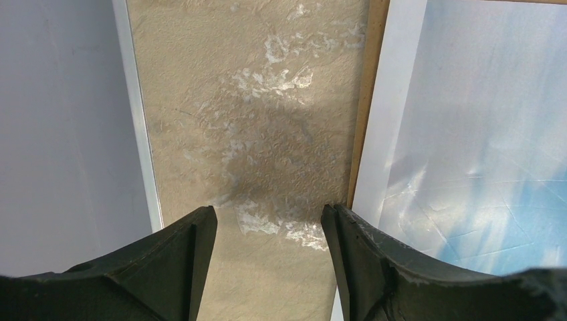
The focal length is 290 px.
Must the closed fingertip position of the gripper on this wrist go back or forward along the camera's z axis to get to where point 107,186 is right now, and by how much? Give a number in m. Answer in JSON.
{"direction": "forward", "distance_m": 0.036}

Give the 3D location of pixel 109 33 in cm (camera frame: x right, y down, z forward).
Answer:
(-10.3, -7.6, 16.5)

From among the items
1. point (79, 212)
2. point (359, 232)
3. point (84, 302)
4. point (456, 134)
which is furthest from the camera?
point (79, 212)

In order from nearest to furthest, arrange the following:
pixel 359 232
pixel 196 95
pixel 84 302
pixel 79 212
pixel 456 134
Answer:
pixel 84 302, pixel 359 232, pixel 456 134, pixel 196 95, pixel 79 212

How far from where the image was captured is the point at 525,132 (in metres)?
0.121

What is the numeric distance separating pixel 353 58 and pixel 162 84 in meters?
0.098

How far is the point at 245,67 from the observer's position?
0.458 ft

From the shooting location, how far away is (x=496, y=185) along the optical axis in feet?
0.424

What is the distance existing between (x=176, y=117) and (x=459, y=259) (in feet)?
0.535

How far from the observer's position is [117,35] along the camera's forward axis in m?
0.165

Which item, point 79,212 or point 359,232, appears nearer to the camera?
point 359,232

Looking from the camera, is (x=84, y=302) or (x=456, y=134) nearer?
(x=84, y=302)

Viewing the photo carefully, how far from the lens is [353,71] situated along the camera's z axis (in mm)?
131

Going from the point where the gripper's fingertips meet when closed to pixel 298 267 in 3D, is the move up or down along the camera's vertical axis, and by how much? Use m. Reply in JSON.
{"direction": "down", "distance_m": 0.035}

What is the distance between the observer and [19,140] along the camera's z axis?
5.55 inches

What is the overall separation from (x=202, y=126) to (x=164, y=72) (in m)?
0.034

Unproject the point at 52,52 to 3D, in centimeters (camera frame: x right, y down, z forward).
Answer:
(-12.7, -6.0, 15.3)

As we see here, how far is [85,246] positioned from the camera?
0.179m

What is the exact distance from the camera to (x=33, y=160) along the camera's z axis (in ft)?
0.485

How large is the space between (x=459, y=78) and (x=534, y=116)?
35 millimetres

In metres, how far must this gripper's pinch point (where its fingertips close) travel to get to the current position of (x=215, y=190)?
0.036

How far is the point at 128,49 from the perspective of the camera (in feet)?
0.506

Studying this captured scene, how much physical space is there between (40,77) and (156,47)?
64 mm

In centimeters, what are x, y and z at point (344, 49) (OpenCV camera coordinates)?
(2.6, -5.1, 12.9)

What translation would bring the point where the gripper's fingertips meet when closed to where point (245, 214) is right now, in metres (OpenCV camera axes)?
(-0.016, 0.004, 0.013)

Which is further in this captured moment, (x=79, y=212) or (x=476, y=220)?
(x=79, y=212)
